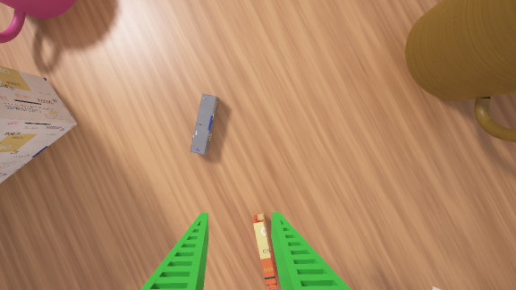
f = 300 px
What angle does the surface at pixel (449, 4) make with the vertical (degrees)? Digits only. 1
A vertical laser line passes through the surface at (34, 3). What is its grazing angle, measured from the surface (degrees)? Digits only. 2
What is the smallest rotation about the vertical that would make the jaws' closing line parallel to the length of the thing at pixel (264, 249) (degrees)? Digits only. 79
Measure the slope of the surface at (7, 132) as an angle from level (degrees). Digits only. 90
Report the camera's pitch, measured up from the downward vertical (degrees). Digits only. 2
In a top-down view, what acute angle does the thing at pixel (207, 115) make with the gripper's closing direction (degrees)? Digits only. 77
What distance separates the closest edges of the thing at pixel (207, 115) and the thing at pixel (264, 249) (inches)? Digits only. 3.0
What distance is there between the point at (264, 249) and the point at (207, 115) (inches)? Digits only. 5.3
